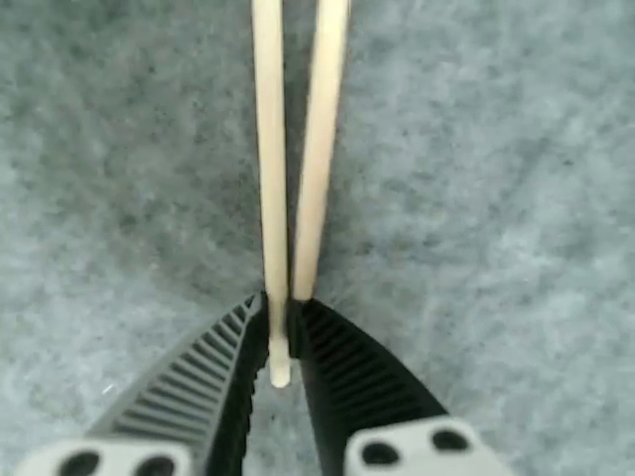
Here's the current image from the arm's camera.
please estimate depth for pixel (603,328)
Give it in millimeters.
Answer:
122
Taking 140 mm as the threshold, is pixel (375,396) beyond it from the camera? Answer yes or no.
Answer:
No.
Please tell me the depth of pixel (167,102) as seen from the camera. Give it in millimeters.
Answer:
98
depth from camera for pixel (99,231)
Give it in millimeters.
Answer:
109
